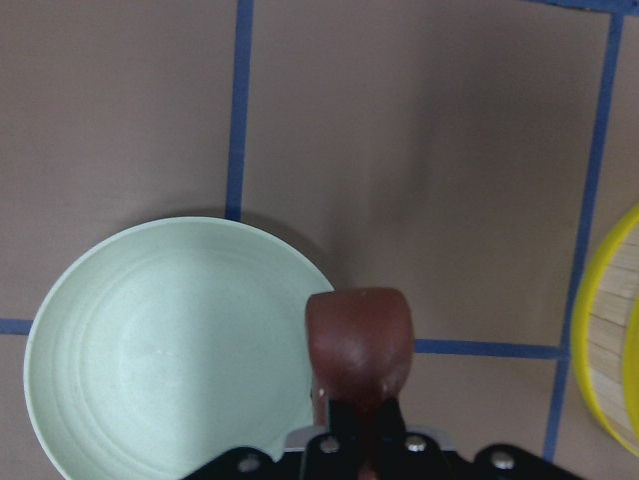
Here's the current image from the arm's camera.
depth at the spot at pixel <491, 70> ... 0.30 m
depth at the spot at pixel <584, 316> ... 0.32 m
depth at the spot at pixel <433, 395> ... 0.33 m
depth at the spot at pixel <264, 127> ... 0.29 m
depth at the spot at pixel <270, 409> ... 0.31 m
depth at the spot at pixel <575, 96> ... 0.31 m
